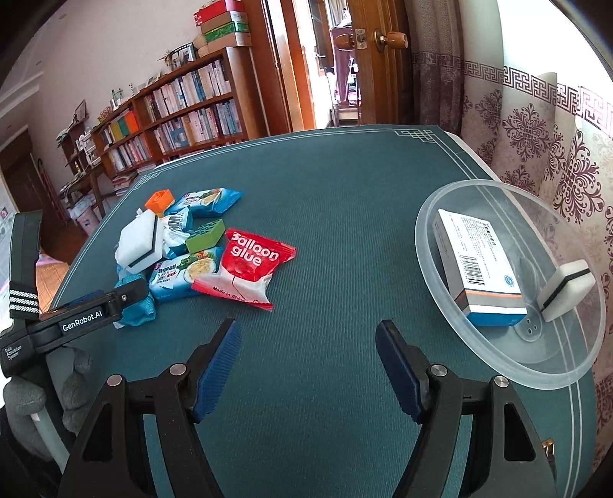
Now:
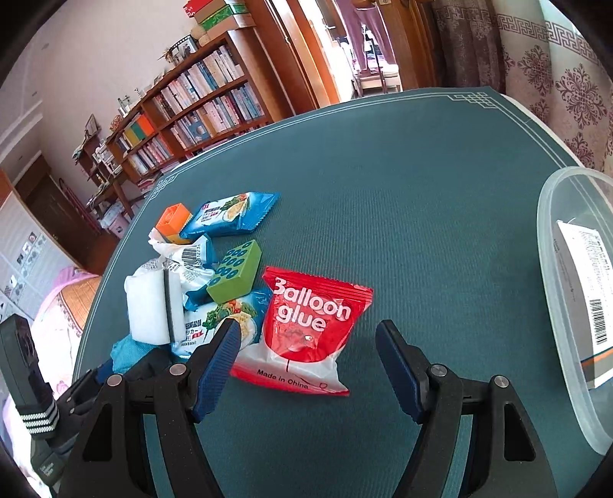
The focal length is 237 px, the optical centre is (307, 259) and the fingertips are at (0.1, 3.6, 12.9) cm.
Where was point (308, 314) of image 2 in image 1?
[251, 254]
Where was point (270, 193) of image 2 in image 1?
[237, 191]
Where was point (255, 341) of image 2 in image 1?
[214, 272]
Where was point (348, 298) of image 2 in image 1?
[279, 249]
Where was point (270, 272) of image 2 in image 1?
[230, 231]
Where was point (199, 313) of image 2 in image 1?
[175, 261]
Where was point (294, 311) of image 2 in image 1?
[242, 251]
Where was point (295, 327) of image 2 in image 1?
[241, 260]
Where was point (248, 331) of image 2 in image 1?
[210, 268]
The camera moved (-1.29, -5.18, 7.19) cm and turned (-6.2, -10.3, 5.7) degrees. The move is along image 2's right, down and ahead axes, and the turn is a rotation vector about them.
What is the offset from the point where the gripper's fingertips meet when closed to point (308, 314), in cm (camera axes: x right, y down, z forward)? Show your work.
Match in image 1: (251, 254)
Lens distortion: small
Without the rotation = (251, 254) rotated by (6.2, 10.3, -5.7) degrees = (293, 232)
Shift in y = 232 - 314 = -82 px
Pixels from centre = 232 - 259 = -27 px
Depth = (focal length × move down - pixels from centre × move ahead) / shift = (237 × (-5.18) - (-27) × 7.19) / (-82) = (-1227.66 - (-194.13)) / (-82) = -1033.53 / (-82) = 12.6 cm
Right of the camera = (x - centre x) × depth / focal length = (308 - 307) × 12.6 / 237 = 0.1 cm
Down from the camera = (y - centre y) × depth / focal length = (314 - 259) × 12.6 / 237 = 2.9 cm
From the fingertips = (right, down, depth) - fingertips = (0.1, 2.9, 12.6) - (0.1, 3.6, 12.9) = (0.0, -0.7, -0.3) cm
Is that point where the fingertips would close? yes
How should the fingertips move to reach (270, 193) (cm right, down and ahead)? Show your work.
Match in image 1: (237, 191)
Lens distortion: too large to triangulate
Depth ≈ 23.3 cm
Right of the camera ≈ -3.8 cm
Down from the camera ≈ -6.7 cm
From the fingertips = (right, down, depth) - fingertips = (-3.8, -6.7, 23.3) - (0.1, 3.6, 12.9) = (-3.9, -10.3, 10.4) cm
Is that point where the fingertips would close? no
